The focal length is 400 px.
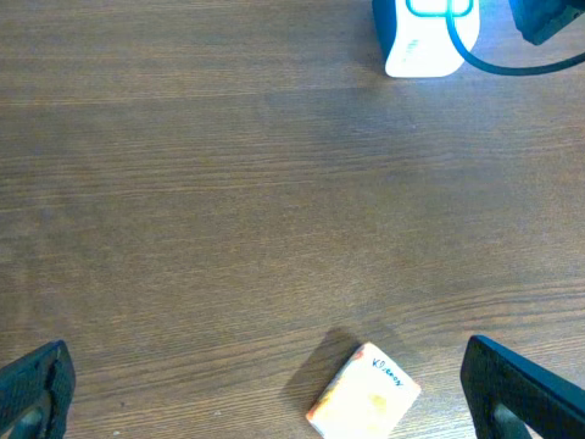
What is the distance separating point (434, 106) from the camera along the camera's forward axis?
44.8 cm

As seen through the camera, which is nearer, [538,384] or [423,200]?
[538,384]

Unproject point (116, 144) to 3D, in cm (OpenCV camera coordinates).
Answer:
(-16.9, -7.2, 37.0)

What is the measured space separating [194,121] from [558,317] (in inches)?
15.67

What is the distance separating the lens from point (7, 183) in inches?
13.38

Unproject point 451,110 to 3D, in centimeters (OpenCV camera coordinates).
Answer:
(17.7, -12.2, 45.0)

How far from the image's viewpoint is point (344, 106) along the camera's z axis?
16.82 inches

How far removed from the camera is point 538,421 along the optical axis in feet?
0.235

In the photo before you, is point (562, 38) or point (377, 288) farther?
point (562, 38)

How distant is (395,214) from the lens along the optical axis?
1.289ft

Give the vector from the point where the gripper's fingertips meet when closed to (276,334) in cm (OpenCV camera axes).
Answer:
(-0.8, 6.3, 23.9)

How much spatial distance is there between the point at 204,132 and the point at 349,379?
262 millimetres

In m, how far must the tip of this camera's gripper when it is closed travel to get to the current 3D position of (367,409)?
0.245

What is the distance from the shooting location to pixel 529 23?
0.991ft

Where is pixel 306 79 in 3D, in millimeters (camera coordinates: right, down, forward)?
(15, -152, 432)

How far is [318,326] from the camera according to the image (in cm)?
34.2

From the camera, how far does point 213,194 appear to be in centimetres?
36.9

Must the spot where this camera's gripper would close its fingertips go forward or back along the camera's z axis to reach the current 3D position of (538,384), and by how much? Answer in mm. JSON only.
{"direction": "back", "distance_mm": 21}

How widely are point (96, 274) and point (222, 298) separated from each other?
0.355 feet

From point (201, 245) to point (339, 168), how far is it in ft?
0.511

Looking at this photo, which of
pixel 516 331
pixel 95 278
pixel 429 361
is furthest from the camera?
pixel 516 331

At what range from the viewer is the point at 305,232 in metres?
0.370

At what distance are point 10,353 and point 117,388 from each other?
0.089 meters

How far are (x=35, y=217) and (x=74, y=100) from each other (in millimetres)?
125

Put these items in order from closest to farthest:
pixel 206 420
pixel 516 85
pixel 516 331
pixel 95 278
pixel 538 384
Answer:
pixel 538 384 < pixel 206 420 < pixel 95 278 < pixel 516 331 < pixel 516 85

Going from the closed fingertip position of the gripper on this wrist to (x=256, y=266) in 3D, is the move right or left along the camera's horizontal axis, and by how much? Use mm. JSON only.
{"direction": "left", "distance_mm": 26}
